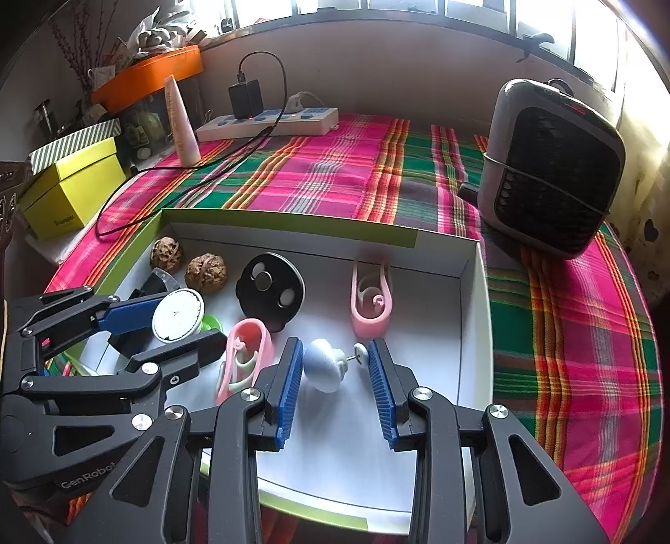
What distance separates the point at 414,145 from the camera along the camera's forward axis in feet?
0.974

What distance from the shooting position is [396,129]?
33.5 cm

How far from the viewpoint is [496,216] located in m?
0.169

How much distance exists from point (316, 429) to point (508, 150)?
20.8 centimetres

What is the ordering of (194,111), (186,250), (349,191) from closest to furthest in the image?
(186,250), (349,191), (194,111)

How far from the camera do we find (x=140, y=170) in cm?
35.9

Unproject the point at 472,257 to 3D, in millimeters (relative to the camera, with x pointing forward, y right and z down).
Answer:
(134, 81, -13)

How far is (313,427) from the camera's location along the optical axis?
0.110m

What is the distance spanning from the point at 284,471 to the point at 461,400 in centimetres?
9.4

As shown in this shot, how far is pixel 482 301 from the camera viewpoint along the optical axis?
0.366 ft

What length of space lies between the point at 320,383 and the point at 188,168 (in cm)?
33.8

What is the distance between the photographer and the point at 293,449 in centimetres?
10.3

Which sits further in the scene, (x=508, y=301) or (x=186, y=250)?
(x=186, y=250)

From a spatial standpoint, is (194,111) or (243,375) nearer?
(243,375)

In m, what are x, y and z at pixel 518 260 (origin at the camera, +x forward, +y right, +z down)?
(0.164, 0.145, -0.015)

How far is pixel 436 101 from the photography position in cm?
36.3

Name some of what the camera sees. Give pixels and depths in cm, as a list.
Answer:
- pale blue knob (322, 364): 10.3 cm

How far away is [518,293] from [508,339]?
0.040 meters
